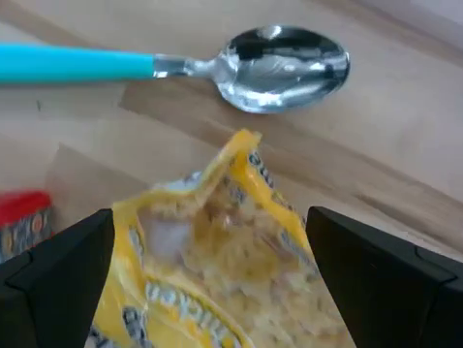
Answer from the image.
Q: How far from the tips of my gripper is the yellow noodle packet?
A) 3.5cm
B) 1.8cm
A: B) 1.8cm
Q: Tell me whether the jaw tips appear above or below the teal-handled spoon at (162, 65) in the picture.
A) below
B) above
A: A) below
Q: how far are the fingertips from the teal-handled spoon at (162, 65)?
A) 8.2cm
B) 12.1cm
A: A) 8.2cm
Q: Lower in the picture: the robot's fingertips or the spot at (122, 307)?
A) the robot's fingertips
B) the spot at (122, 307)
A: B) the spot at (122, 307)
